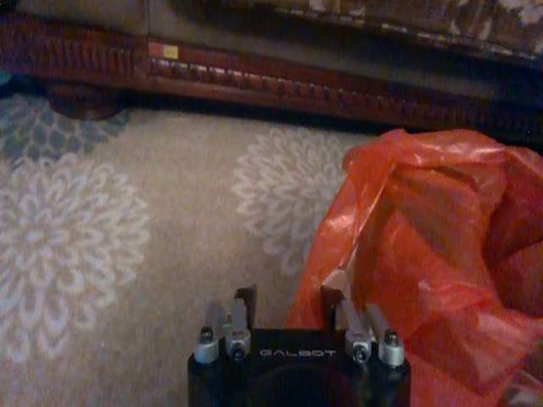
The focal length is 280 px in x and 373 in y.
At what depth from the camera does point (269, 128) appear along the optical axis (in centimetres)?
78.8

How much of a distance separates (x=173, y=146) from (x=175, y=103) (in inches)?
5.81

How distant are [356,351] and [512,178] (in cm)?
24.7

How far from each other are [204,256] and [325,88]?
43.5cm

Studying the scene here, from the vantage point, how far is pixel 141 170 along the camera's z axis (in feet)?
1.886

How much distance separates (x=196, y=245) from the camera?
19.55 inches

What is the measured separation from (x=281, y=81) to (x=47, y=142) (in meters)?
0.506

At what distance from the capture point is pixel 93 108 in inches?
24.52

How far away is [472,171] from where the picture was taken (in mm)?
258

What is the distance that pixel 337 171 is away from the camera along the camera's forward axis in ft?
2.441

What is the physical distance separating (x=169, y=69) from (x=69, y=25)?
0.590 ft

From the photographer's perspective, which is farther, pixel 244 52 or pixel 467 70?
pixel 467 70

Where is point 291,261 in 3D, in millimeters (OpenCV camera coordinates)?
(29, 78, 527)

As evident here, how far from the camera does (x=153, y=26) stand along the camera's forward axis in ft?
1.809

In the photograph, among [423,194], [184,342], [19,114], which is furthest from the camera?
[19,114]

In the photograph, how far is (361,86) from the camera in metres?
0.719

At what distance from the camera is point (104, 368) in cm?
35.2

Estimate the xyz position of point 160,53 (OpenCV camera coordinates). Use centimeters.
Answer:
(-24.0, -23.9, 56.8)

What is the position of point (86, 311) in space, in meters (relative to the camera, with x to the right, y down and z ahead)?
(-0.269, 0.111, 0.387)

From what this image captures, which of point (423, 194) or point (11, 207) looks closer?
point (423, 194)

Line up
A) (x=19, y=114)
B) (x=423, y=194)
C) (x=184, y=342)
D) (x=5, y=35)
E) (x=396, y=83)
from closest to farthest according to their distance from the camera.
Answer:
(x=423, y=194), (x=184, y=342), (x=5, y=35), (x=19, y=114), (x=396, y=83)

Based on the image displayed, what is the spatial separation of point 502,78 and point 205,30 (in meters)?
0.855

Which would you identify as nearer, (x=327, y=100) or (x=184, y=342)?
(x=184, y=342)
